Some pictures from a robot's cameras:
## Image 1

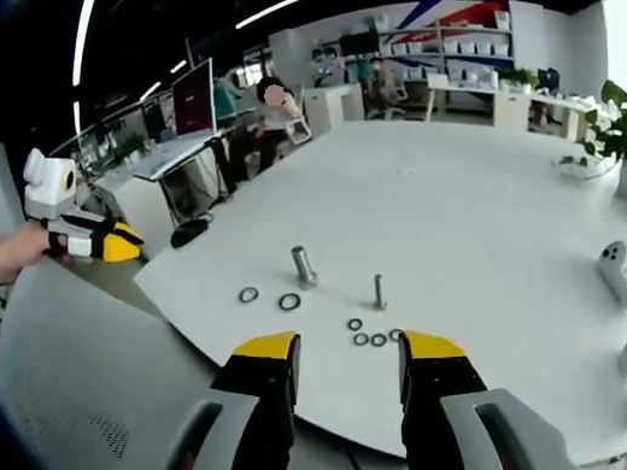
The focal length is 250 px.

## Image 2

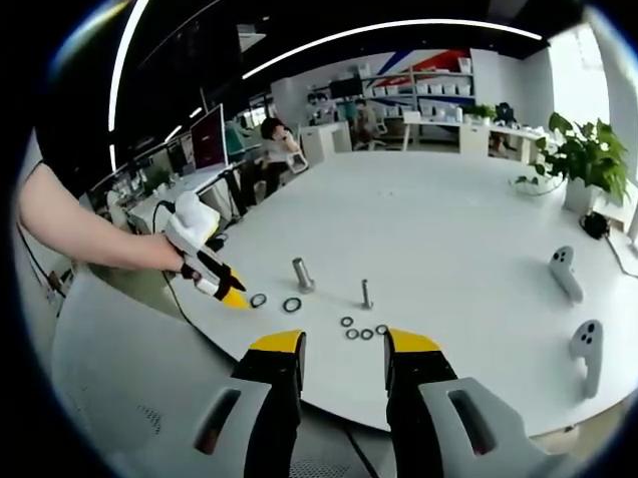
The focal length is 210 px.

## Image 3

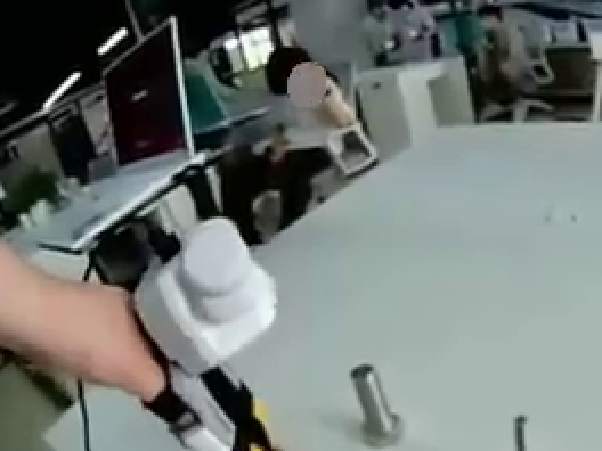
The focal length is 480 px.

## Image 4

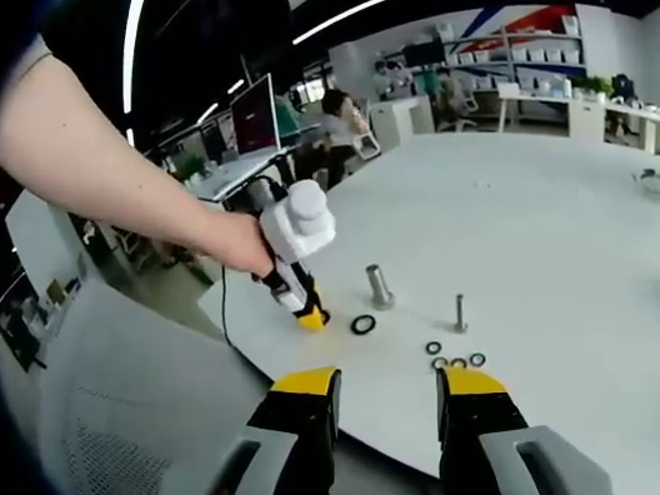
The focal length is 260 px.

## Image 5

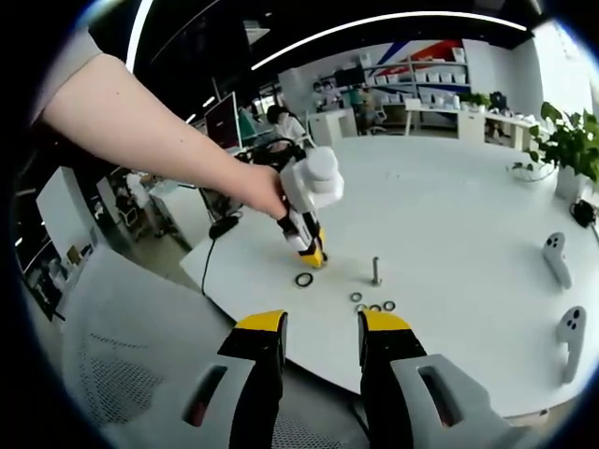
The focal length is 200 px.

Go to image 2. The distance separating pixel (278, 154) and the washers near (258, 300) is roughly 238 cm.
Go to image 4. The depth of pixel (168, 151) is 419 cm.
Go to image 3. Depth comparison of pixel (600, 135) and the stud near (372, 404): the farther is pixel (600, 135).
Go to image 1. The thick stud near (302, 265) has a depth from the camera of 36 cm.
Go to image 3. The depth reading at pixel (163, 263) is 29 cm.
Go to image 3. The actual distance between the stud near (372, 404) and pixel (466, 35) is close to 419 cm.
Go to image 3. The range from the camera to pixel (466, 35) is 385 cm.
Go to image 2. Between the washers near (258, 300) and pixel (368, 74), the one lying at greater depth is pixel (368, 74).
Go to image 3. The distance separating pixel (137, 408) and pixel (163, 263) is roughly 30 cm.
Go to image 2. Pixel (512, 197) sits 45 cm from the camera.
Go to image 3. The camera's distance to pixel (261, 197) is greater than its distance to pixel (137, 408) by 231 cm.
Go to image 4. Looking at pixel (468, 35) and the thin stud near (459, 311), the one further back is pixel (468, 35).
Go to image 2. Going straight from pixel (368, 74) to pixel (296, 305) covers 575 cm.
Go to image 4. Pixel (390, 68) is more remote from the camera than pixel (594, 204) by 357 cm.
